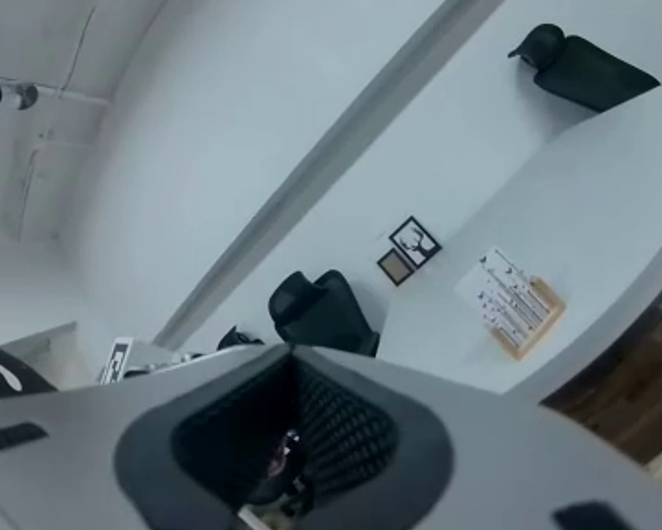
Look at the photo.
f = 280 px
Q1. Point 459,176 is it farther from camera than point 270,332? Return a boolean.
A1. False

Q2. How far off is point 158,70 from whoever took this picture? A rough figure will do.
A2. Approx. 1.3m.

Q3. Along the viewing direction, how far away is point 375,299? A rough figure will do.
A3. Approx. 1.4m.

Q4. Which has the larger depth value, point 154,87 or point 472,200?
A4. Point 154,87.

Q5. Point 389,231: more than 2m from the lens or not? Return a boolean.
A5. False

